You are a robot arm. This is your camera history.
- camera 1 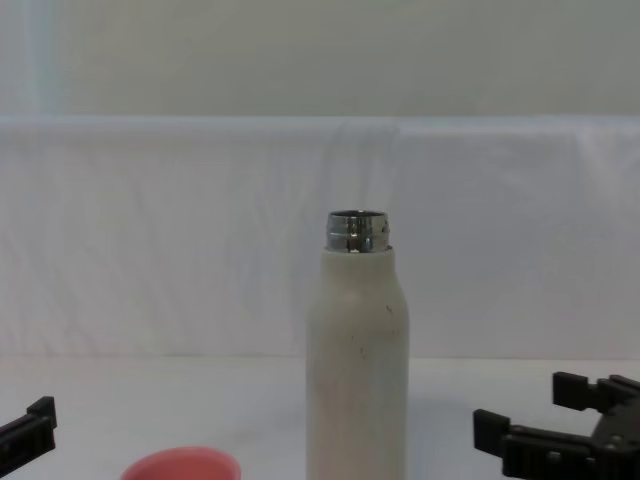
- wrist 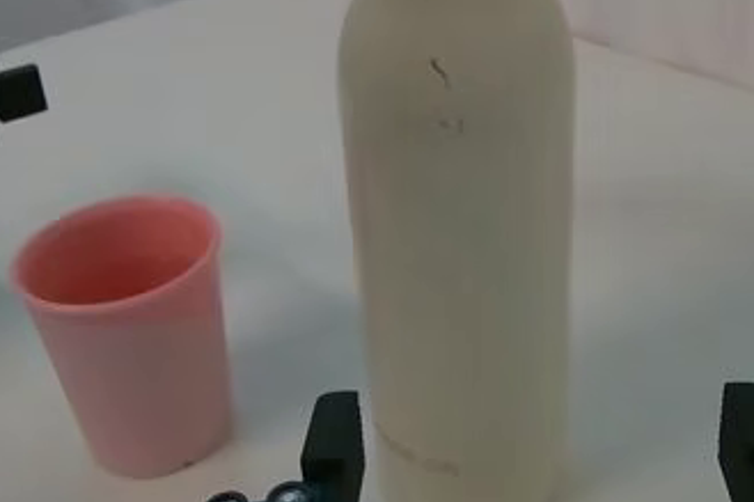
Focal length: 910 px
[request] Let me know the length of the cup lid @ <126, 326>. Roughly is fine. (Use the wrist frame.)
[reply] 100 millimeters end to end.
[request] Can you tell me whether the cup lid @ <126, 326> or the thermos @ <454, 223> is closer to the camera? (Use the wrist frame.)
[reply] The thermos is the nearer one.
